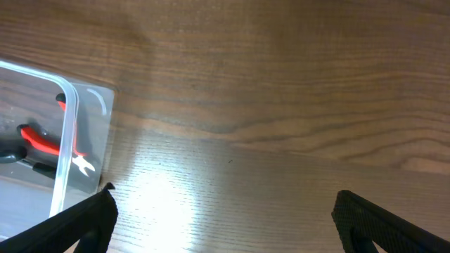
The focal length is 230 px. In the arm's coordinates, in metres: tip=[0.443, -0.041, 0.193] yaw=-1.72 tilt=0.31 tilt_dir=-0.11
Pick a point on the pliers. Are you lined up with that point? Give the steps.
Pliers: at (41, 144)
Spot straight below the gripper: (225, 134)
Gap right in the picture ≈ -0.242 m
Gap up in the picture ≈ -0.013 m
Picture right, in the arm's axes = (cos(yaw), sin(yaw)) = (cos(-1.72), sin(-1.72)) = (-0.149, -0.989)
Picture up, in the arm's axes = (-sin(yaw), cos(yaw)) = (0.989, -0.149)
Move = gap right × picture right + gap up × picture up = -0.242 × (-0.149, -0.989) + (-0.013) × (0.989, -0.149) = (0.023, 0.241) m
New position = tip + move = (0.443, -0.041) + (0.023, 0.241) = (0.466, 0.200) m
Length of the move = √(0.023² + 0.241²) = 0.242 m
Lined up (within 0.02 m)? 0.242 ≥ 0.02, so no
